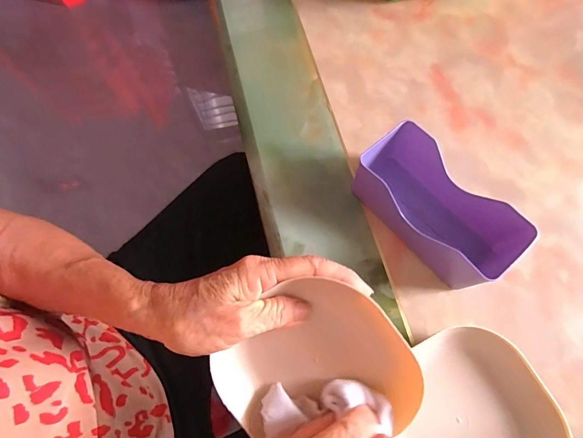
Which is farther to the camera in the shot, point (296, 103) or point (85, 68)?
point (85, 68)

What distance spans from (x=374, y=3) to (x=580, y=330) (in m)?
0.425

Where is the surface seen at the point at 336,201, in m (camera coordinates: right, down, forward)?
(0.045, -0.018, 0.362)

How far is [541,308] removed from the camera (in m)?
0.323

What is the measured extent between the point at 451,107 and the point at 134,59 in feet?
3.788

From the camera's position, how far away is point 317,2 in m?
0.460

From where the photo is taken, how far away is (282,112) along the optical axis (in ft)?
1.305

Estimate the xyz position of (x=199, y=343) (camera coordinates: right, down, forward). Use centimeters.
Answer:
(-5.5, 7.5, 21.6)

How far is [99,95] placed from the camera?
1366 mm

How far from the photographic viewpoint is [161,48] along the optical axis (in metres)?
1.165

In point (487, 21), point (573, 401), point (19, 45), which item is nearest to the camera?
point (573, 401)

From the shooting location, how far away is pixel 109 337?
37.9 centimetres

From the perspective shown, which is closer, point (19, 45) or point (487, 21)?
point (487, 21)

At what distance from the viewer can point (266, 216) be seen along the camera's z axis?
0.363 m

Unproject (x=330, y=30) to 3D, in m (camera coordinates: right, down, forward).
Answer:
(0.048, -0.233, 0.444)

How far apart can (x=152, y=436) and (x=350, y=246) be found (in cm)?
25.7

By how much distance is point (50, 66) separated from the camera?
1308 mm

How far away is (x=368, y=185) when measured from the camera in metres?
0.343

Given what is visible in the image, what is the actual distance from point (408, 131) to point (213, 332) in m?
0.241

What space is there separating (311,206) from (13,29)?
1446mm

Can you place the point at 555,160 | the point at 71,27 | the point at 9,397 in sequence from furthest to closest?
the point at 71,27
the point at 555,160
the point at 9,397

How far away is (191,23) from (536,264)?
3.740ft

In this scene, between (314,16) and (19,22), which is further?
(19,22)
